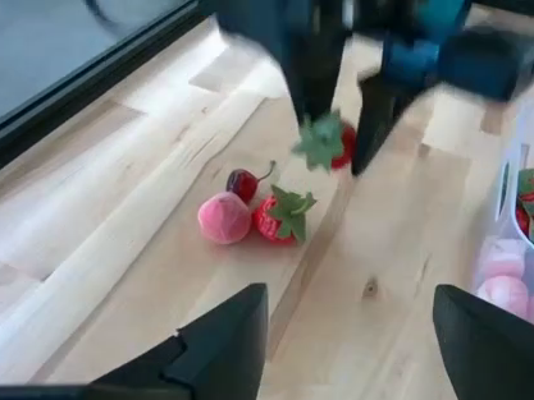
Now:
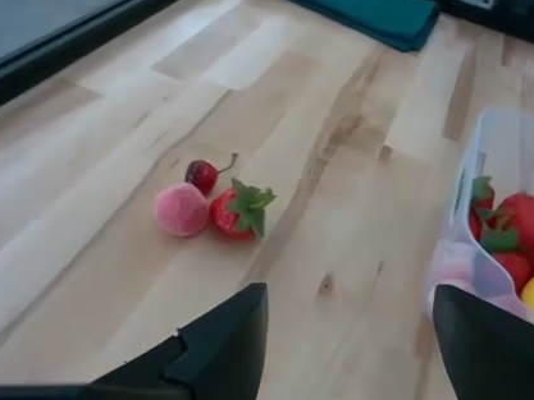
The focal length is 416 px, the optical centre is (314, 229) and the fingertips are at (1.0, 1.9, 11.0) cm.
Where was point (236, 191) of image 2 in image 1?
[276, 197]
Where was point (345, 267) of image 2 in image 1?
[389, 269]
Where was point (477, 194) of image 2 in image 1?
[522, 188]
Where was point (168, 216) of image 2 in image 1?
[212, 225]
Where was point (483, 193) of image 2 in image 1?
[528, 187]
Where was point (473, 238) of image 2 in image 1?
[521, 233]
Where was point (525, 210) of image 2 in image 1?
out of view
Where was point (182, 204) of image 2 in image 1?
[226, 213]
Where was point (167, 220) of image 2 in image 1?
[211, 229]
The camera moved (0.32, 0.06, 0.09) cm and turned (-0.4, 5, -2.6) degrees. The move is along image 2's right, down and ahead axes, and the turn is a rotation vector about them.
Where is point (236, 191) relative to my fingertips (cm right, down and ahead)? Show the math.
In image 1: (276, 197)
Lens distortion: small
Corrected for the turn = (276, 197) rotated by (0.4, -5, 2.6) degrees = (241, 191)
Disparity in x = 241 − 236 = 5 px, too small to triangulate
Depth by eye ≈ 25.7 cm
Right of the camera = (x − centre x) × depth ÷ focal length = (236 − 314) × 25.7 ÷ 416 = -4.8 cm
Down from the camera = (y − centre y) × depth ÷ focal length = (191 − 229) × 25.7 ÷ 416 = -2.3 cm
Offset = (right, down, depth) − fingertips = (-4.8, -2.3, 25.7) − (1.0, 1.9, 11.0) = (-5.8, -4.2, 14.7) cm
Between the fingers? no
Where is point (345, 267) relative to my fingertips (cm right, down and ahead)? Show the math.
In image 1: (389, 269)
Lens distortion: small
Corrected for the turn = (389, 269) rotated by (0.4, -5, 2.6) degrees = (350, 268)
Disparity in x = 350 − 345 = 5 px, too small to triangulate
Depth by eye ≈ 26.9 cm
Right of the camera = (x − centre x) × depth ÷ focal length = (345 − 314) × 26.9 ÷ 416 = 2.0 cm
Down from the camera = (y − centre y) × depth ÷ focal length = (267 − 229) × 26.9 ÷ 416 = 2.5 cm
Offset = (right, down, depth) − fingertips = (2.0, 2.5, 26.9) − (1.0, 1.9, 11.0) = (1.0, 0.6, 15.9) cm
Between the fingers? no
